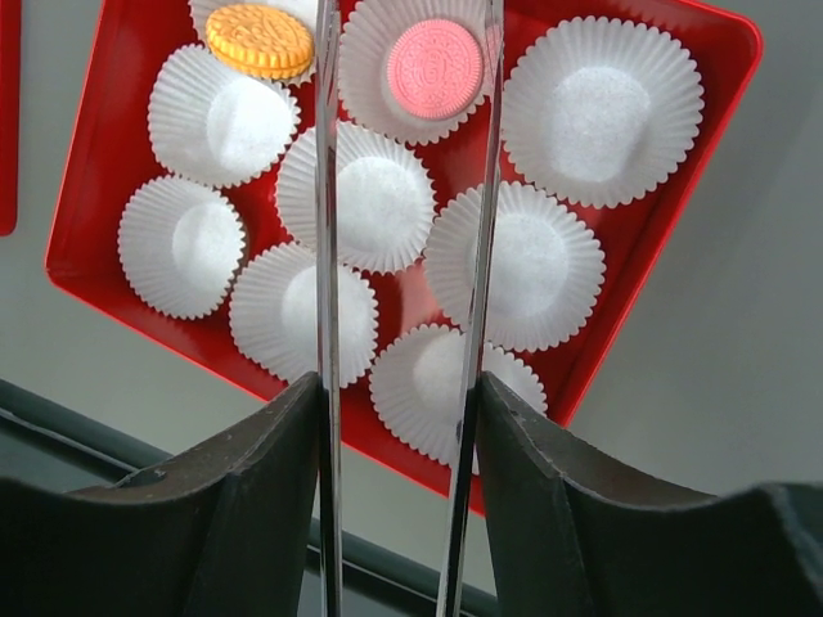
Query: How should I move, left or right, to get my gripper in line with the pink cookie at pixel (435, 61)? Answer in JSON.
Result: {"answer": "right"}
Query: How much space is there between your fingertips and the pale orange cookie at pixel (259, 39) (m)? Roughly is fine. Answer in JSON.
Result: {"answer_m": 0.18}
